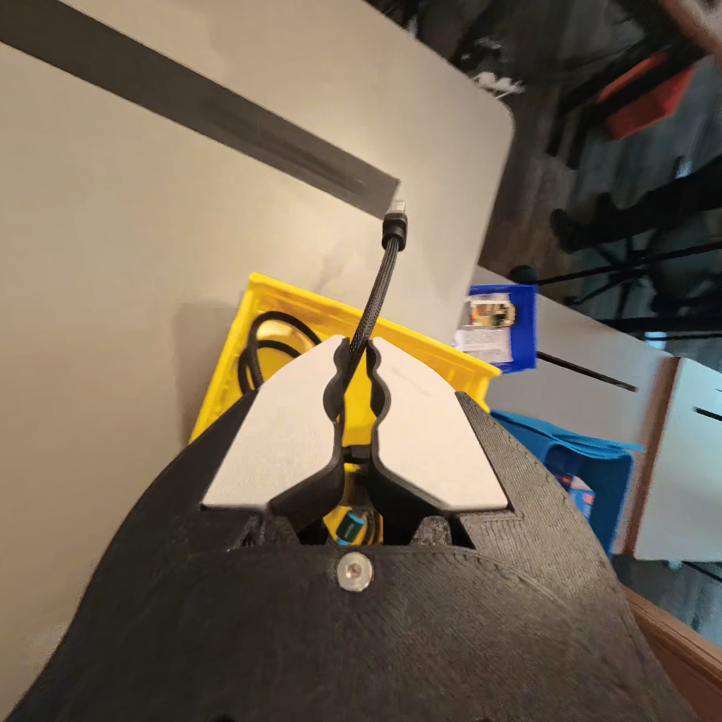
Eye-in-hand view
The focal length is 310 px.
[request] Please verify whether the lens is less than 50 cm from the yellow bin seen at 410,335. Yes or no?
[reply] yes
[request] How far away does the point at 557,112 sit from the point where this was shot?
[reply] approx. 171.9 cm
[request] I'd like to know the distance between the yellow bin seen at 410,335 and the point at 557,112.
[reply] approx. 229.4 cm
